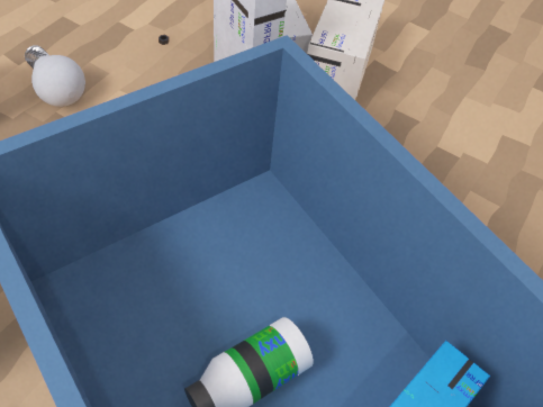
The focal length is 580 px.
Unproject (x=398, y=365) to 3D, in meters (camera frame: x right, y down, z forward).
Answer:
(0.114, 0.146, 0.520)

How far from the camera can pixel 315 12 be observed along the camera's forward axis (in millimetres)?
839

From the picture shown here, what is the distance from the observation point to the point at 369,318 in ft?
1.792

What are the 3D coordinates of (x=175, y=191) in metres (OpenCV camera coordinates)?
(-0.095, -0.012, 0.575)

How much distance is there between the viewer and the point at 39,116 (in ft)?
2.220

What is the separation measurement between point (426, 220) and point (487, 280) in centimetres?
6.2

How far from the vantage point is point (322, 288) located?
56.2cm

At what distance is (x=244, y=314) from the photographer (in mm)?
539

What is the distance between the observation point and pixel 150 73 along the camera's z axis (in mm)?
735

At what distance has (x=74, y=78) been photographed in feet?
2.153

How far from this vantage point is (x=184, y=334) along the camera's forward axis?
1.715 ft

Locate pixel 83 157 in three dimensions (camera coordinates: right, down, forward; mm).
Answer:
(-153, -37, 469)

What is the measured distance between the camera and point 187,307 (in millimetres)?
539
